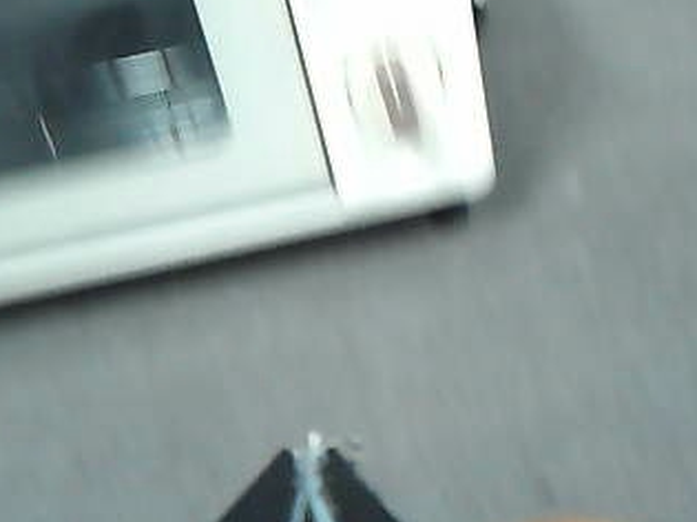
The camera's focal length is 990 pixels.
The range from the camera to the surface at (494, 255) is 0.411 meters.
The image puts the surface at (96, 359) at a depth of 0.408 meters.
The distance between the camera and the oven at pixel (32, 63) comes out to 0.363 meters.
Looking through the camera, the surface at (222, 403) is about 0.369 meters away.
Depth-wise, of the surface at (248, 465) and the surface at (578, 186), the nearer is the surface at (248, 465).
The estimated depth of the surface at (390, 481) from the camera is 0.322 meters.
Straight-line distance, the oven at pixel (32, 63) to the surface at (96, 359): 0.122 meters.
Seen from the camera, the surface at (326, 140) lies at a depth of 0.385 meters.
